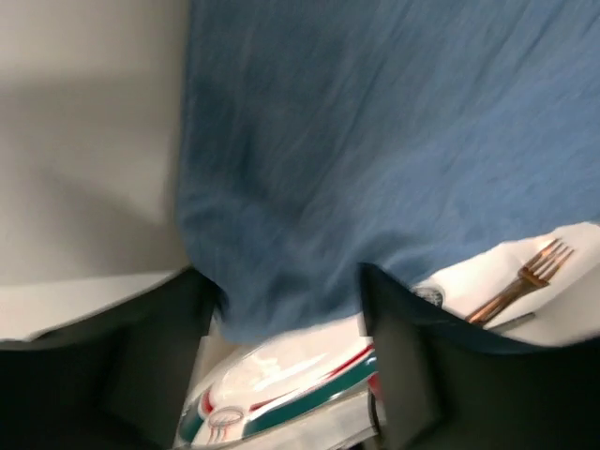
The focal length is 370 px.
(1) I'd like the distance from the camera to the spot at [463, 192].
(a) 36.6 centimeters
(b) 18.3 centimeters
(c) 73.1 centimeters
Solution: (b) 18.3 centimeters
(2) camera to the spot at [587, 183] distance pls
(a) 6.6 centimeters
(b) 3.4 centimeters
(c) 12.7 centimeters
(d) 24.5 centimeters
Solution: (d) 24.5 centimeters
(3) For the spot at [161, 222] and the spot at [102, 314], which is farther from the camera?
(a) the spot at [161, 222]
(b) the spot at [102, 314]
Solution: (a) the spot at [161, 222]
